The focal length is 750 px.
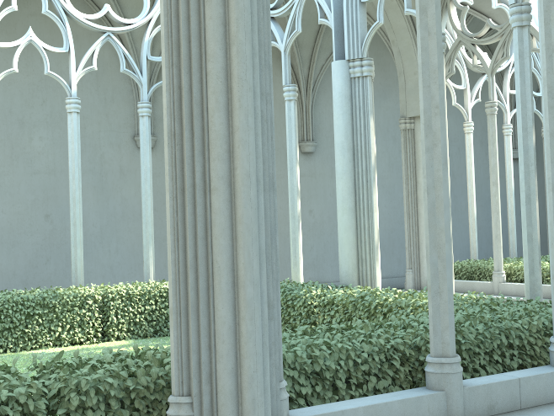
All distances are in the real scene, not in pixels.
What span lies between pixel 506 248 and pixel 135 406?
829 inches

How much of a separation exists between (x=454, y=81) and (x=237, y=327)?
2019 centimetres

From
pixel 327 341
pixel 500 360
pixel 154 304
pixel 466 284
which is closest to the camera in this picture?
pixel 327 341

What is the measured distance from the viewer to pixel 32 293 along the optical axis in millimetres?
11101

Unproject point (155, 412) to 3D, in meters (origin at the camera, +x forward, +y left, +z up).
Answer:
(4.38, 0.72, -1.20)

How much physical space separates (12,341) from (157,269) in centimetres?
681

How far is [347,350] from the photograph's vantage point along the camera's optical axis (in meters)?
5.25

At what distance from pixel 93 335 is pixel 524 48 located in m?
7.31

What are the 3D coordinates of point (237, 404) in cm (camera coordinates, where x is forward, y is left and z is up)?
(406, 21, -107)

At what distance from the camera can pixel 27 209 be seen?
52.5ft

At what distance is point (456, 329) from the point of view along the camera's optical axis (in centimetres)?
588

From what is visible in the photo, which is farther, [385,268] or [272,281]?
[385,268]

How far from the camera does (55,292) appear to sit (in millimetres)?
11100

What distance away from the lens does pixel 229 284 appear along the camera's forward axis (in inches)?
160

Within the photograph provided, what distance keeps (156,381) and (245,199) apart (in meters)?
1.44

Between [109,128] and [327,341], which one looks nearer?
[327,341]

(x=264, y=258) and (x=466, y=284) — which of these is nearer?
(x=264, y=258)

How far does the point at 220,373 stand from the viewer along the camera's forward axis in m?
4.05

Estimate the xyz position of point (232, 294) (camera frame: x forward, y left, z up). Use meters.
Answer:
(4.07, 0.24, -0.47)

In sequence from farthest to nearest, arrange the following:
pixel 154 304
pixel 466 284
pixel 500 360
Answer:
pixel 466 284 > pixel 154 304 > pixel 500 360

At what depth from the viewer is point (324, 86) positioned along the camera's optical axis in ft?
66.8

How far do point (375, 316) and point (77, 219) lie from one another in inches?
229

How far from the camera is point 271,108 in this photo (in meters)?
4.49
